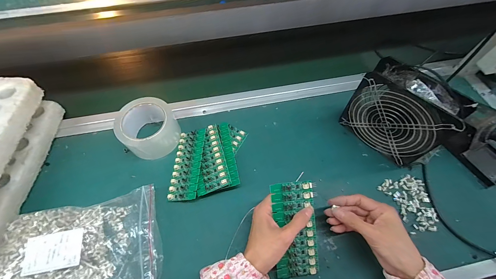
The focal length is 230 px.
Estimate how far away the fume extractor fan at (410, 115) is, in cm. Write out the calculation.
Edges: (371, 71), (471, 134)
Actual size ≈ 20.5 cm
Size in pixels = √((471 - 371)² + (134 - 71)²) = 118 px
Depth = focal length × actual size / size in pixels = 230 × 20.5 / 118 = 40.0 cm
